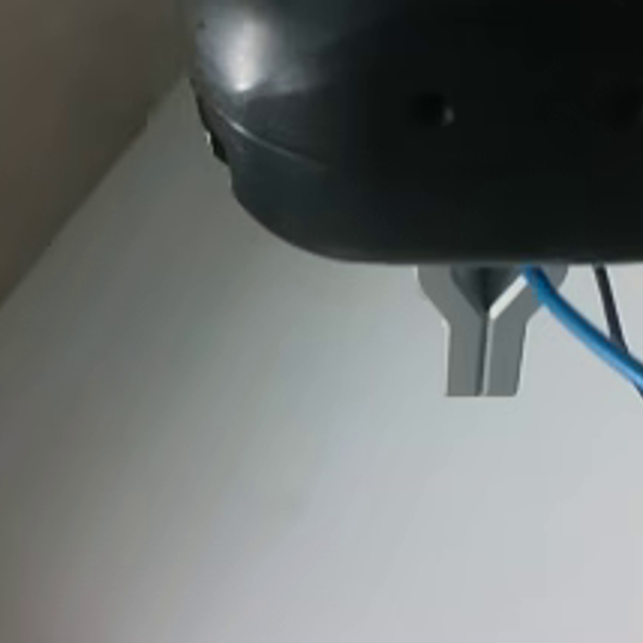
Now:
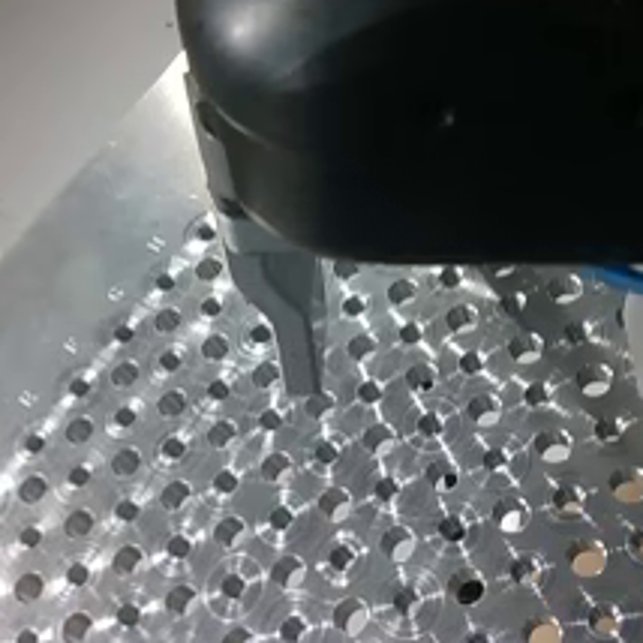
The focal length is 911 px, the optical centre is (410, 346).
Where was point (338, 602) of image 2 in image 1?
out of view
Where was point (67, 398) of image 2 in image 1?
out of view
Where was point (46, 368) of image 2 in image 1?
out of view
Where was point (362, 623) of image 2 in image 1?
out of view
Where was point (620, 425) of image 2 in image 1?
out of view
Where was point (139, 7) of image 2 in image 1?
[391, 280]
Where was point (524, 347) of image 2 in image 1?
out of view
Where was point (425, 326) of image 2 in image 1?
out of view
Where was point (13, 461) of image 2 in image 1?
out of view
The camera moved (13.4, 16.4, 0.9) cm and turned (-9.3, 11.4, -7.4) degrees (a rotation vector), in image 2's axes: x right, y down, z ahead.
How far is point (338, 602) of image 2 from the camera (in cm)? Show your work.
In image 1: out of view, so can't triangulate
Depth ≈ 21.9 cm
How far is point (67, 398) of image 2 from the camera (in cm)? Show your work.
In image 1: out of view, so can't triangulate
Depth ≈ 26.8 cm
